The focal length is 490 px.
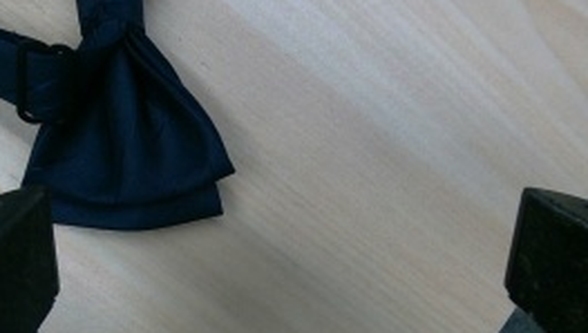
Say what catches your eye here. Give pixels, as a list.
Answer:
- bow tie (124,146)

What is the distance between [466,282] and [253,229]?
0.072 m

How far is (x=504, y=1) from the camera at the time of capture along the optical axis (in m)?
0.165

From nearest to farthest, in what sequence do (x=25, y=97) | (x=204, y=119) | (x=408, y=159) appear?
(x=25, y=97) < (x=204, y=119) < (x=408, y=159)

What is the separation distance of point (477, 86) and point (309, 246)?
0.244ft

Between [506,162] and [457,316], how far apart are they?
2.07 inches

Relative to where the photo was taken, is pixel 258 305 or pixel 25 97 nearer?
pixel 25 97

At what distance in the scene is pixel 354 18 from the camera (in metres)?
0.154

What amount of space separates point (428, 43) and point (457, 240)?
0.208 ft

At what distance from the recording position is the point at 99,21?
0.410ft

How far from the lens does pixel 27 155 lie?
0.132 metres

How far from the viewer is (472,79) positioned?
0.534ft

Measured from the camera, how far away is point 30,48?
0.354 feet

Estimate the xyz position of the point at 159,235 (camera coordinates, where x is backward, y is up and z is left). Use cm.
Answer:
(-14.1, -2.1, 4.0)

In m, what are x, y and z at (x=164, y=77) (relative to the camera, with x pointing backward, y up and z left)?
(-0.132, 0.025, 0.036)

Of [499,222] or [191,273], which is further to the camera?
[499,222]

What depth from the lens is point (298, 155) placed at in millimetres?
151

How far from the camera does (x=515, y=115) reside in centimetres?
16.6
